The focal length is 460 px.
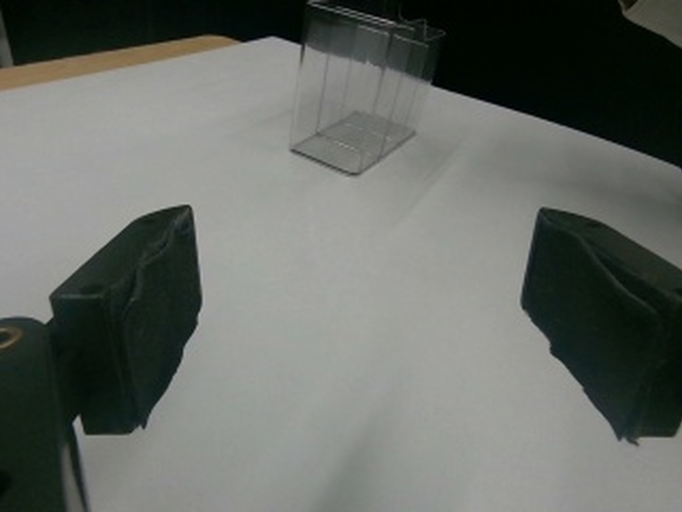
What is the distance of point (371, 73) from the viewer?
0.299m

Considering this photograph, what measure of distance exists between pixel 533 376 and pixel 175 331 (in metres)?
0.174

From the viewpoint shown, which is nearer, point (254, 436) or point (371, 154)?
point (254, 436)

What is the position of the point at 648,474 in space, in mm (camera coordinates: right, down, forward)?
(118, 84, 179)

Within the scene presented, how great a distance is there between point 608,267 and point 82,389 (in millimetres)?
92

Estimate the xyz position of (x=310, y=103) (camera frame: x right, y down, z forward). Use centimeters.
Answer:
(-2.2, -10.7, 32.3)

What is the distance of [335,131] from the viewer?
32.8 centimetres

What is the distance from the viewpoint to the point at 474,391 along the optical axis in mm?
197

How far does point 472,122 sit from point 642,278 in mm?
442

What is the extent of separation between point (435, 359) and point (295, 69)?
432 millimetres

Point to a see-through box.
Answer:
(363, 90)

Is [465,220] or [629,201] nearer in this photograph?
[465,220]

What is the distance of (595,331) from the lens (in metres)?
0.087

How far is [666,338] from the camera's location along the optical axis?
7.3cm

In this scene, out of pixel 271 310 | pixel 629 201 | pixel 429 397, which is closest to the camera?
pixel 429 397

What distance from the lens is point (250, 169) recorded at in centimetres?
31.9

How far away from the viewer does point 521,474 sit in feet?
0.555

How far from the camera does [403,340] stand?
0.214 metres
